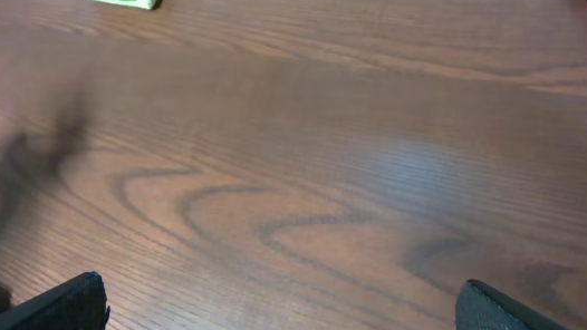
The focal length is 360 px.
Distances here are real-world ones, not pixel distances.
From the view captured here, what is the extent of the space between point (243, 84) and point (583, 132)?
359mm

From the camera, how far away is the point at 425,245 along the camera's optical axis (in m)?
0.32

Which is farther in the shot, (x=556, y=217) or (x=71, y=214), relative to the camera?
(x=71, y=214)

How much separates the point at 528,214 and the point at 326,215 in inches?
6.94

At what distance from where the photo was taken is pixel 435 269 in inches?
12.31

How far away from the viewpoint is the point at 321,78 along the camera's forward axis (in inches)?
17.28

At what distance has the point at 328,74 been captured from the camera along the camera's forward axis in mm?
440

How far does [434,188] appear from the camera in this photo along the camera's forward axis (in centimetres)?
34.8

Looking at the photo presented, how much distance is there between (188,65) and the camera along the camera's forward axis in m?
0.49

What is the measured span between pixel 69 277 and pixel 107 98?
0.800 ft

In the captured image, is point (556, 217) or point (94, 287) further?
point (556, 217)

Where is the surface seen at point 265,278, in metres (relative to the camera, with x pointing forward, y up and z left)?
(0.333, -0.105, 0.027)

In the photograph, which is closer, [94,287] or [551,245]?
[94,287]

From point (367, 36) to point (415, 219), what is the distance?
0.805 ft

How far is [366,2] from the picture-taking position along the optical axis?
1.610 feet

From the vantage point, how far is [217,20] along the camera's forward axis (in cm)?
52.8

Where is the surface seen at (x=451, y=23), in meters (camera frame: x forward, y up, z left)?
(0.447, 0.170, -0.190)

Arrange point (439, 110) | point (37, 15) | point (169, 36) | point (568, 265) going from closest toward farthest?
point (568, 265), point (439, 110), point (169, 36), point (37, 15)

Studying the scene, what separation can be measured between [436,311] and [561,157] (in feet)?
0.62

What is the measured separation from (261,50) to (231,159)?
0.17m

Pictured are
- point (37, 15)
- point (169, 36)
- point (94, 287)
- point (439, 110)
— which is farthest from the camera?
point (37, 15)

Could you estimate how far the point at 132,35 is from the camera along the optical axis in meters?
0.55

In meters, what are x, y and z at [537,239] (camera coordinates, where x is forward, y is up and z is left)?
(0.311, -0.063, -0.206)
